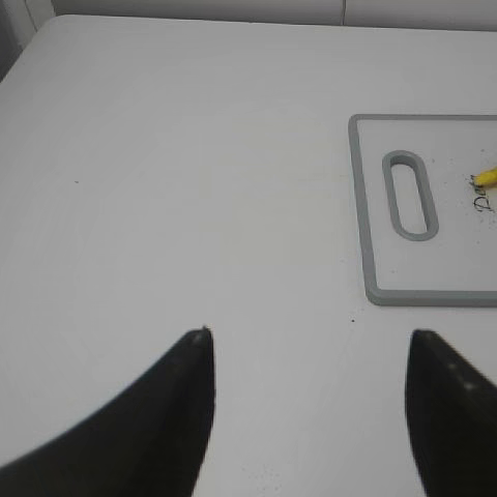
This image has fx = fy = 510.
end effector lateral offset to the handle at x=403, y=157:
94 mm right
fingertip plane to the handle at x=403, y=157:
384 mm
